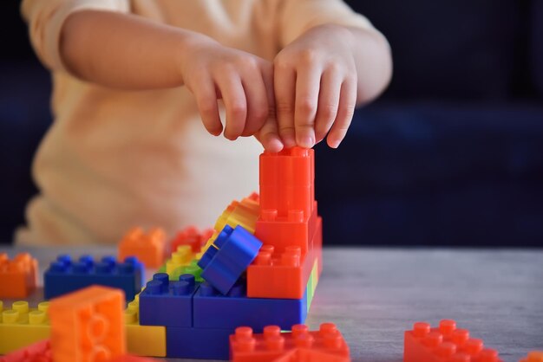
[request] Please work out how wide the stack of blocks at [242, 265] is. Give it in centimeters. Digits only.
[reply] 8.6
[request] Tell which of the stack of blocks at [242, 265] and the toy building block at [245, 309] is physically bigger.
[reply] stack of blocks
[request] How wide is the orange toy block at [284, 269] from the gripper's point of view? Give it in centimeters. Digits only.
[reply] 3.6
